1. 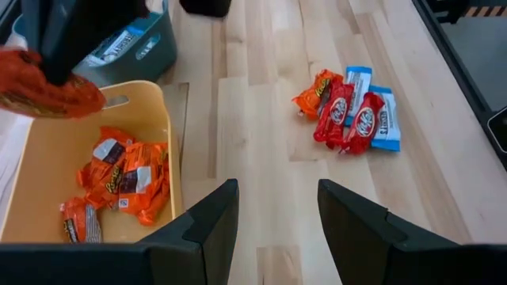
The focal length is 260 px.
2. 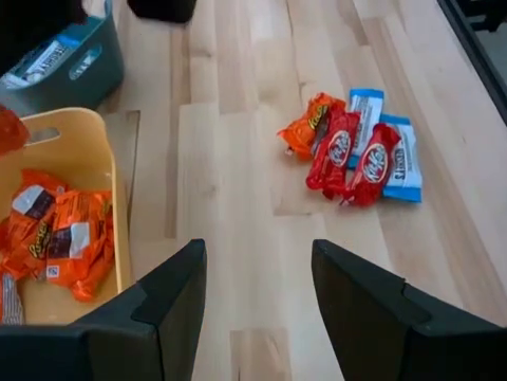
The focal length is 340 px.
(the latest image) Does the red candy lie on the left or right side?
right
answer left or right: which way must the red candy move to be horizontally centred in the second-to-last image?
left
